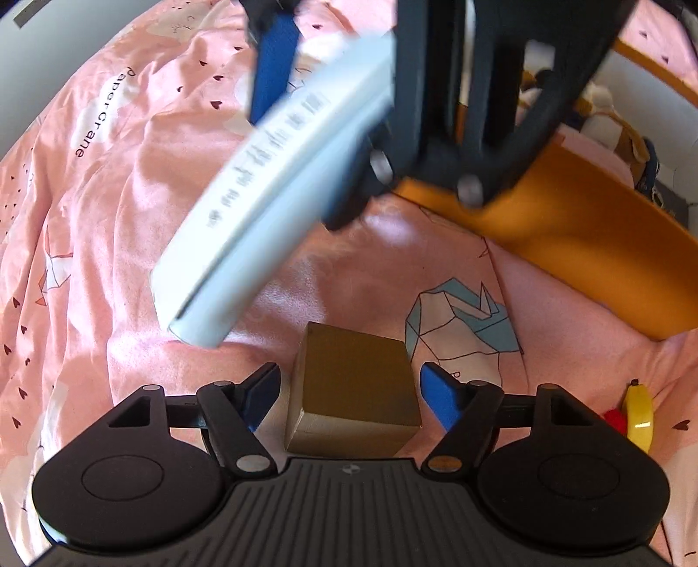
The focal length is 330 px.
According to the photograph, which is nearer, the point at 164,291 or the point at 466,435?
the point at 466,435

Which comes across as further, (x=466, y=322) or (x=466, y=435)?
(x=466, y=322)

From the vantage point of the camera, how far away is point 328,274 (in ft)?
0.658

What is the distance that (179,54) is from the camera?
379 mm

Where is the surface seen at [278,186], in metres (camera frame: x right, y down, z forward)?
(-0.024, -0.035, 0.103)

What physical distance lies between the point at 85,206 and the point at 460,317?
0.369 m

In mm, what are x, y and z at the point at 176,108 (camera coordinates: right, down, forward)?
(-190, -201, 280)

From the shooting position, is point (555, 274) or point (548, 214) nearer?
point (548, 214)

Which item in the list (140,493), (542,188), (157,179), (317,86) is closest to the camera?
(140,493)

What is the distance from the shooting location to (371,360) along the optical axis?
15.6 centimetres

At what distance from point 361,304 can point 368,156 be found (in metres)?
0.114

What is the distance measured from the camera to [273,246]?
11.4cm

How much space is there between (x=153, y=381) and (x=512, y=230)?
256 millimetres

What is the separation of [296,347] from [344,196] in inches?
4.09

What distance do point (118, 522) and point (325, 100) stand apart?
131mm

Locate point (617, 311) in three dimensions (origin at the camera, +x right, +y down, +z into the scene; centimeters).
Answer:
(20.5, 1.6, 18.6)

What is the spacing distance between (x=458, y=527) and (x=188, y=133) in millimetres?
331

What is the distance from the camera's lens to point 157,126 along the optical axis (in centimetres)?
25.8

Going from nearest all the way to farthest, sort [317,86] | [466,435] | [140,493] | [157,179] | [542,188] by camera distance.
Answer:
[140,493]
[466,435]
[317,86]
[542,188]
[157,179]

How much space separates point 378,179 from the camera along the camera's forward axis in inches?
3.76

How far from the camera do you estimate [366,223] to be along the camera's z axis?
0.796ft

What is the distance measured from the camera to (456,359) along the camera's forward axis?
0.641 ft

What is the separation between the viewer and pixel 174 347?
17.6 centimetres
